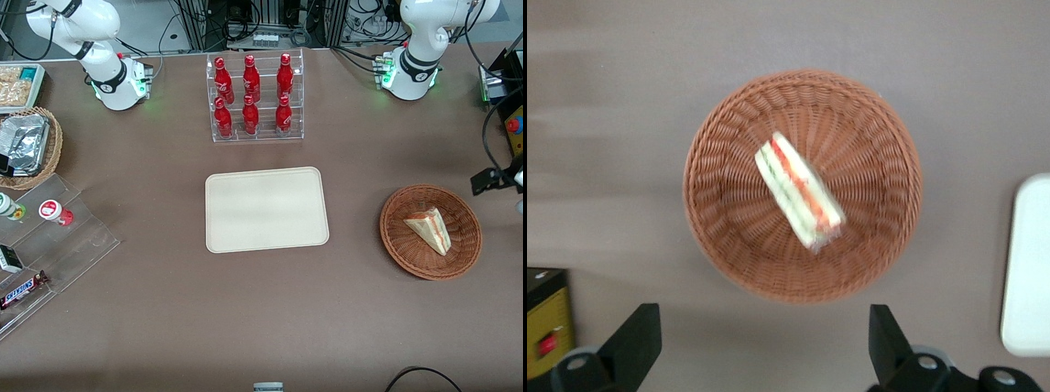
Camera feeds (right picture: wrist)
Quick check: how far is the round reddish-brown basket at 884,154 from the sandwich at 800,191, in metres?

0.137 m

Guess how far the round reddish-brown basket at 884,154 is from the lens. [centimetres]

45.8 cm

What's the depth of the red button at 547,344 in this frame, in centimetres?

48.5 cm

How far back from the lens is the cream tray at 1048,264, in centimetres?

49.7 cm

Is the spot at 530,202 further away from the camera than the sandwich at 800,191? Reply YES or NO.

YES

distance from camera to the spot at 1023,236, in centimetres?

49.0 cm

